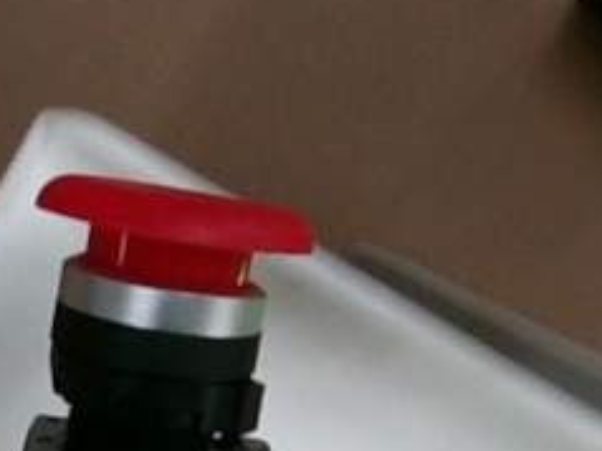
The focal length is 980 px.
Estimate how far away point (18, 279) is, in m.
0.230
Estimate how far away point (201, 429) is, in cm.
13.1
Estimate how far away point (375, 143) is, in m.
0.397
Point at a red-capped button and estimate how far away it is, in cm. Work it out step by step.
Pixel: (155, 234)
Opposite edges: (164, 287), (181, 190)
Apparent span = √((181 - 164)² + (287 - 190)²) = 98 px
Real span ≈ 1.3 cm
Distance = focal length · real span / apparent span = 980 · 1.3 / 98 = 13.0 cm
